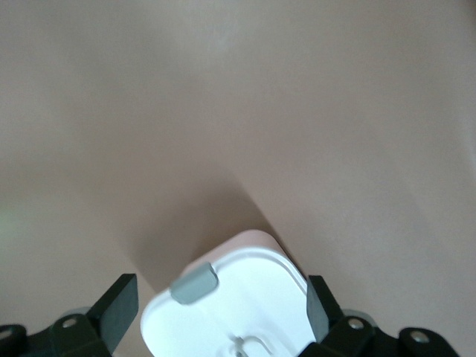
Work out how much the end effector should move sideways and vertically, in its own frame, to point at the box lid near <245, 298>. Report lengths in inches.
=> Right 0.7 in; down 4.2 in
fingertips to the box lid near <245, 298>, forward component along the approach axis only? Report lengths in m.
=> 0.200 m
